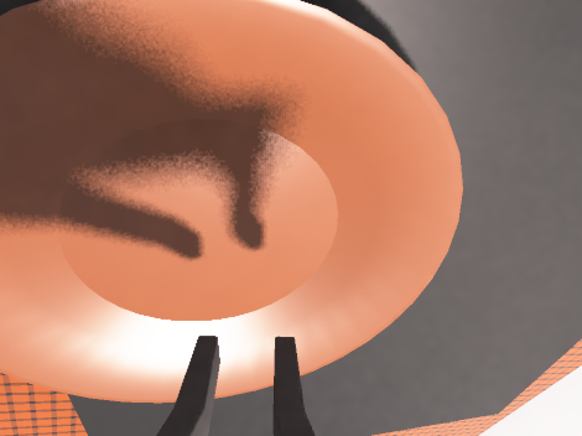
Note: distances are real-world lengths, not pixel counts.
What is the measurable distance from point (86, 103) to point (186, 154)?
3.2 cm

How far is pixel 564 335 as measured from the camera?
11.54 inches

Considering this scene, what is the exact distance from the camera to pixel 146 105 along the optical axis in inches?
4.21

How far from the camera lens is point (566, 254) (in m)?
0.219

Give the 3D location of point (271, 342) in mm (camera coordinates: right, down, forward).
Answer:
(-10, 62, 193)

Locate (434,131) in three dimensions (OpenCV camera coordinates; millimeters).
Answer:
(43, -26, 115)

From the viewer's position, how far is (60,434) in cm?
24.0

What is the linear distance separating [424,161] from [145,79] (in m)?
0.088

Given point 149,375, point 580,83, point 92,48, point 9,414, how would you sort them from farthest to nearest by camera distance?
point 9,414
point 149,375
point 580,83
point 92,48

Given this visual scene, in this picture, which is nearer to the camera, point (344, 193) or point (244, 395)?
point (344, 193)

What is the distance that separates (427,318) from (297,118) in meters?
0.169

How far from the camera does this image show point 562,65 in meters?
0.136

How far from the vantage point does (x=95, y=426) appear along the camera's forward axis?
239mm

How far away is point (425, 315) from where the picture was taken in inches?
9.11

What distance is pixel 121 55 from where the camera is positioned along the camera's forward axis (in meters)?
0.089

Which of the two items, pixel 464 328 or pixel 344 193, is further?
pixel 464 328

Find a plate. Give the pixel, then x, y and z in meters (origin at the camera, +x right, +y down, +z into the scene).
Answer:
(192,187), at (-0.034, -0.011, 0.132)

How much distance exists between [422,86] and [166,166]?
0.081 meters
